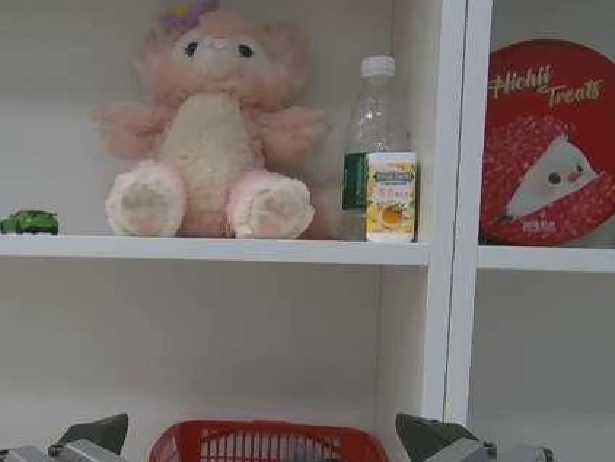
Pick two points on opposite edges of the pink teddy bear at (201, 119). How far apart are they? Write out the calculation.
Real size ≈ 24.2 cm
Edge pixels: (96, 117), (325, 122)
Size in the image = sqrt((325 - 96)^2 + (122 - 117)^2) = 229 px
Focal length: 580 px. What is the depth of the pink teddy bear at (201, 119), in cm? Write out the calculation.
Distance from the camera = focal length * real size / size in the image = 580 * 24.2 / 229 = 61.3 cm
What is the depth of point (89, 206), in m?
0.729
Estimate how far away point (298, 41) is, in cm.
65.0
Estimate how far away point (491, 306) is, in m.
0.698
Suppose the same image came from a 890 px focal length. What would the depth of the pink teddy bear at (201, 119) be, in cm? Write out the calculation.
Distance from the camera = focal length * real size / size in the image = 890 * 24.2 / 229 = 94.1 cm
